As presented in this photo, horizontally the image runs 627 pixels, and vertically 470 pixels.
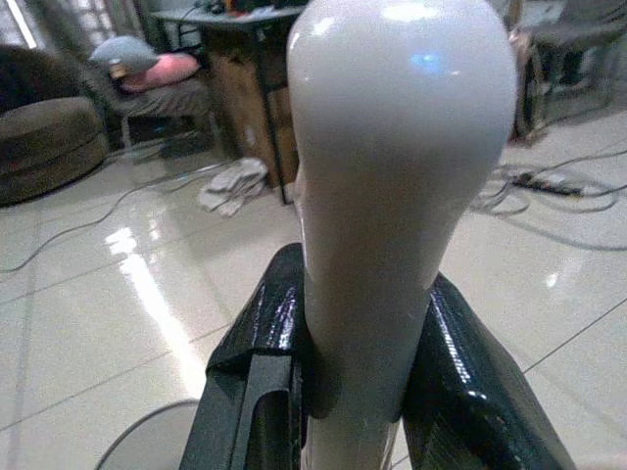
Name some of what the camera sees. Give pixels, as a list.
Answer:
- broom handle [391,147]

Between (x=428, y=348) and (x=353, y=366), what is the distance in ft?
0.04

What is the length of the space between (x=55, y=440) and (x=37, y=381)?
0.20 meters

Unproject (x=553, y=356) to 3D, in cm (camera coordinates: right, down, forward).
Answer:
(52.5, 27.2, 89.6)

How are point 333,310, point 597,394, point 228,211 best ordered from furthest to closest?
point 228,211, point 597,394, point 333,310

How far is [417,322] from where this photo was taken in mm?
60

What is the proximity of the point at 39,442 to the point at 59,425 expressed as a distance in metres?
0.04

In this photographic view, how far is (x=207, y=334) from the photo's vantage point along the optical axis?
41.06 inches

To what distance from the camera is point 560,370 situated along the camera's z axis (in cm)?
86.7

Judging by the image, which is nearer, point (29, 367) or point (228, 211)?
point (29, 367)

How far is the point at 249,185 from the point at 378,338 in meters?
1.58

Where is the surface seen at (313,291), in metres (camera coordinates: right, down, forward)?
(-0.001, 0.008, 0.059)

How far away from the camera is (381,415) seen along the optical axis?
0.07 m

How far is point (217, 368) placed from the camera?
0.06m

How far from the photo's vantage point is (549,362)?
2.900 feet

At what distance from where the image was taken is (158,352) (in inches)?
39.89

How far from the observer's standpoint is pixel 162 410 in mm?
605

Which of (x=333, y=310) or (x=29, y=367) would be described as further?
(x=29, y=367)
